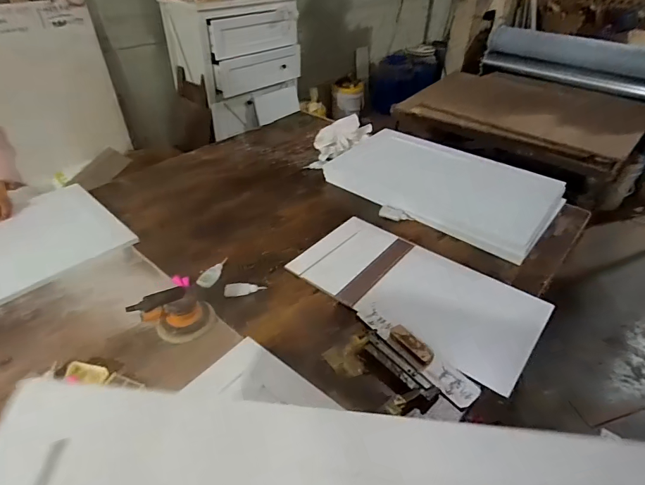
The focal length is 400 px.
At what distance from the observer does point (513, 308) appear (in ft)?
3.323

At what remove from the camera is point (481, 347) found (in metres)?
1.078

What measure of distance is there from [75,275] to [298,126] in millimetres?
1106

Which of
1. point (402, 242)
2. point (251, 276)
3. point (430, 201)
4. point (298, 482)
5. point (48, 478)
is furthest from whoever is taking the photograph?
point (430, 201)

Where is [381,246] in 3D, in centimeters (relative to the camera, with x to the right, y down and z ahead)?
(16.8, 1.1, 114.1)

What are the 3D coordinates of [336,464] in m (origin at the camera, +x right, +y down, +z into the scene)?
(0.016, 0.238, 0.429)

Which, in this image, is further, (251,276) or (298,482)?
(251,276)

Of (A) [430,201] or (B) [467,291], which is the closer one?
(B) [467,291]

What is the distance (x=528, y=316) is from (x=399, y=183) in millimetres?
687

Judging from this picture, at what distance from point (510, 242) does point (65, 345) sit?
1139 millimetres

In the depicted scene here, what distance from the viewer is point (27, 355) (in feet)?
2.683

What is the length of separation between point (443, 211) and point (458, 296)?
0.377 m

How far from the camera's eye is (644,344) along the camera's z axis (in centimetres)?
228.8

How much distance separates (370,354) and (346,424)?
13.36 inches

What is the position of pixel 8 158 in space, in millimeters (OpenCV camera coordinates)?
(-1061, -282, 1349)

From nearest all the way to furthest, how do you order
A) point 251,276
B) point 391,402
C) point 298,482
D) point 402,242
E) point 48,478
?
point 48,478, point 298,482, point 391,402, point 251,276, point 402,242

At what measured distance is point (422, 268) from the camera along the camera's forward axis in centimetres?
112.7

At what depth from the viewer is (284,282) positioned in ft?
3.177

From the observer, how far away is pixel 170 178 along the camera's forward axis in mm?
1399

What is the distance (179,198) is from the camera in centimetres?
142.7

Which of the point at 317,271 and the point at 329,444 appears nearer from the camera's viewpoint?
the point at 329,444

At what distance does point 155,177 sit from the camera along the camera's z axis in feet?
4.520

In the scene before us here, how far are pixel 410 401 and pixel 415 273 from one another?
47.2cm
